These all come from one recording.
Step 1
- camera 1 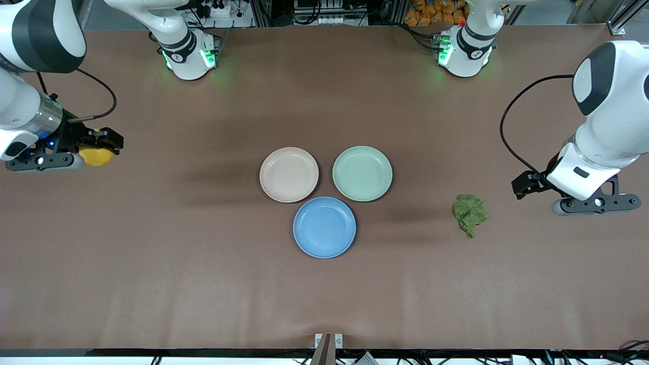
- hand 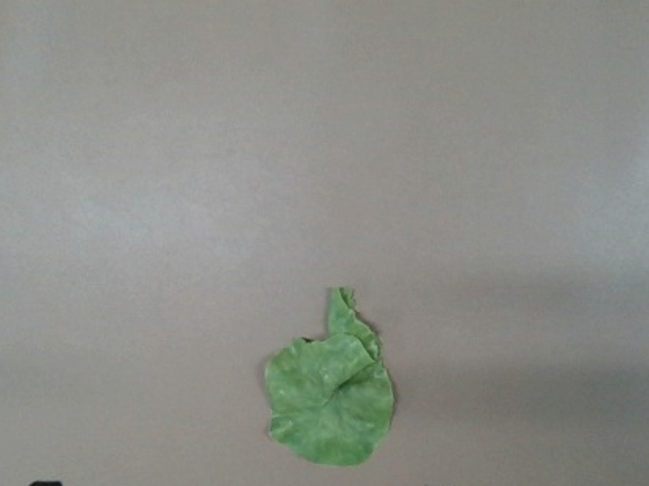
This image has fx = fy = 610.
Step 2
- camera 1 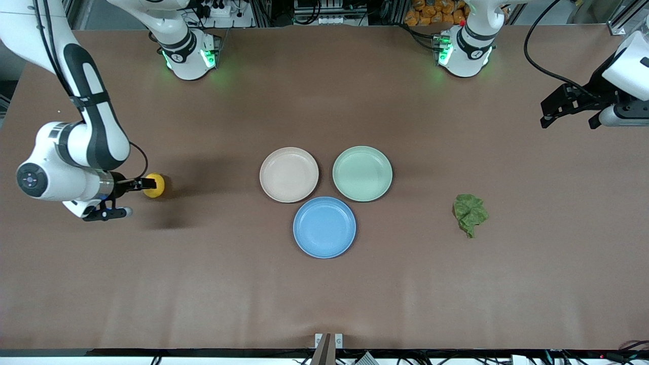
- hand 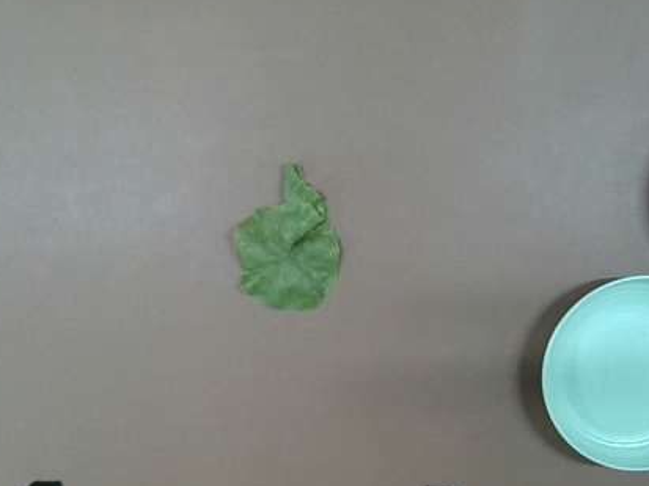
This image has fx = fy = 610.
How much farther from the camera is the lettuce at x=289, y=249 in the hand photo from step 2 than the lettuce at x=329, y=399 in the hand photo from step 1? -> 125 millimetres
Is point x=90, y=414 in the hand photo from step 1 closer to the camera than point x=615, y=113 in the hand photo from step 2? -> yes
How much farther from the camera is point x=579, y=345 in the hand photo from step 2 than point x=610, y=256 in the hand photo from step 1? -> 144 millimetres
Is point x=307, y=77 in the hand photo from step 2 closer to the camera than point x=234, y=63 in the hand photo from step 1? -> no
